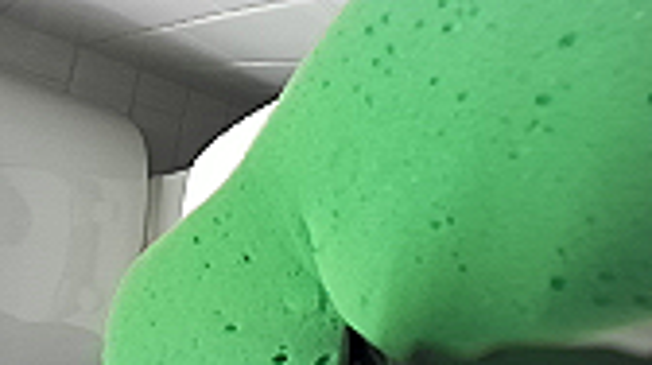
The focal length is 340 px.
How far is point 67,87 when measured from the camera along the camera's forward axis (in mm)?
466

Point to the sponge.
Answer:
(436, 176)

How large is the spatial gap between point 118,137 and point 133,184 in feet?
0.180

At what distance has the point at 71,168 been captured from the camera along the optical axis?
12.56 inches

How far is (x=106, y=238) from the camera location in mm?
339

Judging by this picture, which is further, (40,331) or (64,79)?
(64,79)

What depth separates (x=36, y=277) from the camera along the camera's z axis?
0.984ft

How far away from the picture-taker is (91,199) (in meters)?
0.329

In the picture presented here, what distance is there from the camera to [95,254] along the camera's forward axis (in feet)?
1.091

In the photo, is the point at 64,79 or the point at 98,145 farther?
the point at 64,79

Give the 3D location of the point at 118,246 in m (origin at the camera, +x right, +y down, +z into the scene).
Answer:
(-0.205, 0.063, 0.348)

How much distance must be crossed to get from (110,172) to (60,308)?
0.444 feet

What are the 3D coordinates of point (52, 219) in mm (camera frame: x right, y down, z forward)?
(-240, 31, 306)

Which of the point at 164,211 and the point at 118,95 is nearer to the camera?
the point at 164,211

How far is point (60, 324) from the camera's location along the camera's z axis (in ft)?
1.042

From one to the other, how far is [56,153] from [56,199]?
4.3 centimetres

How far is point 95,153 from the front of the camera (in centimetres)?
33.8
